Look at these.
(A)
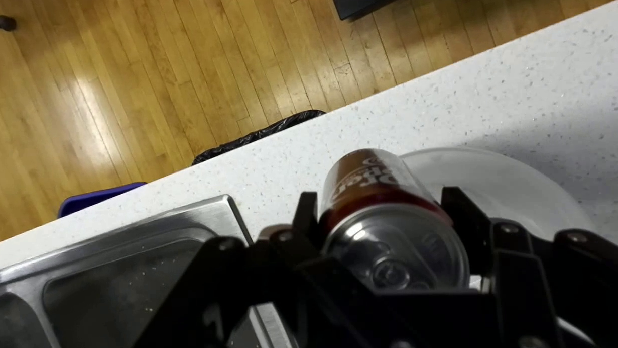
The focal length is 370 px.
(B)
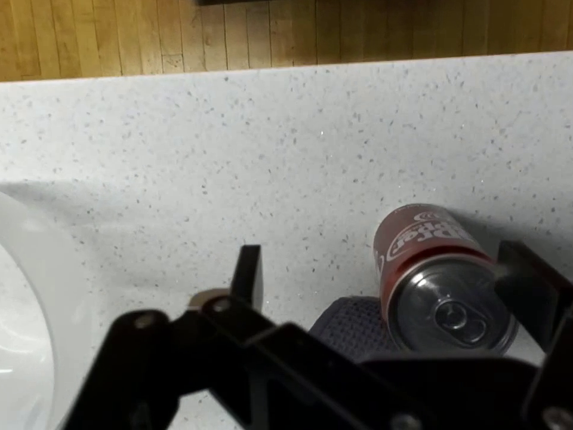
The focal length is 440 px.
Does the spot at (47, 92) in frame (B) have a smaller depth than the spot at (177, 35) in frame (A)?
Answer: yes
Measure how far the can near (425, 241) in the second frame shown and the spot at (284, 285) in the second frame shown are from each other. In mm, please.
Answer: 123
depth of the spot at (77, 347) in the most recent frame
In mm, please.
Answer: 269
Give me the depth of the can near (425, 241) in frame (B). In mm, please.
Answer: 220
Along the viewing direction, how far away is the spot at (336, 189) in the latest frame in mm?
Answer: 295
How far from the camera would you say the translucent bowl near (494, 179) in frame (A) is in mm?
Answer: 265
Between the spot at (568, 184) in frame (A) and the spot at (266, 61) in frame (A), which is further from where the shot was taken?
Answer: spot at (266, 61) in frame (A)
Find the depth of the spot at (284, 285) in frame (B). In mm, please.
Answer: 312
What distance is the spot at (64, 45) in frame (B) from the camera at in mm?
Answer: 1198
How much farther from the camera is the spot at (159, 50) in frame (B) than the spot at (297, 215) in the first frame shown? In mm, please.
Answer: 1021
